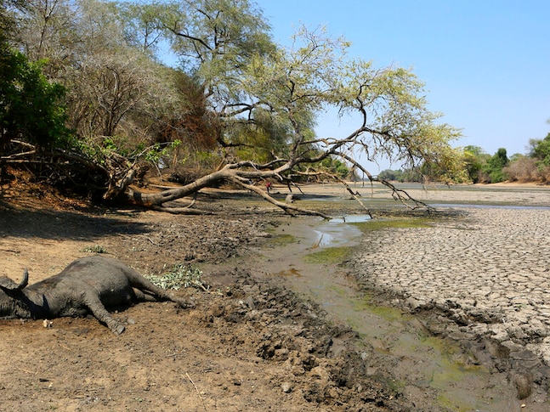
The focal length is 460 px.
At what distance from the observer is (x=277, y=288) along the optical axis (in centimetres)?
787

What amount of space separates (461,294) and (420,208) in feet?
61.2

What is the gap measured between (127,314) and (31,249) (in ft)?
12.3

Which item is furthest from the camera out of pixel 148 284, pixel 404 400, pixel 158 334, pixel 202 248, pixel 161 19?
pixel 161 19

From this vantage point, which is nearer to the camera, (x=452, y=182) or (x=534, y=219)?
(x=534, y=219)

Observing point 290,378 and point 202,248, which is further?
point 202,248

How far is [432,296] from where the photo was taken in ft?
24.0

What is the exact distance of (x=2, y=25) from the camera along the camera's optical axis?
962 cm

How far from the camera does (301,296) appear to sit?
759 cm

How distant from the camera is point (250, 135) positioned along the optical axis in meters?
32.8

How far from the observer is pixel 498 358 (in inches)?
207

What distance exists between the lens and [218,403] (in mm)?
3876

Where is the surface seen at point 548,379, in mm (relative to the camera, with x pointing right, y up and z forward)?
(2705, -1717, 4702)

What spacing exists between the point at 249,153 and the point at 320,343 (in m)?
31.3

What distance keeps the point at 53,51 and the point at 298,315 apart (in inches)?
597

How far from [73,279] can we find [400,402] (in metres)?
3.93

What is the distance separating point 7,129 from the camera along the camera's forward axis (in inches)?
460

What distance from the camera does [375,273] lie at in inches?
354

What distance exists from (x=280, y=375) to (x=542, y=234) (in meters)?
11.7

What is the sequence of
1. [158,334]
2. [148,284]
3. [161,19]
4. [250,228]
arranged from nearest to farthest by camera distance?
1. [158,334]
2. [148,284]
3. [250,228]
4. [161,19]

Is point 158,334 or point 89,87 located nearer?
point 158,334

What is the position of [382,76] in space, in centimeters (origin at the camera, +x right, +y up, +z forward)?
(470, 572, 2059)

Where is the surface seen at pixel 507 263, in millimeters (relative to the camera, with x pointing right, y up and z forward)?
(4564, -1135, 9291)
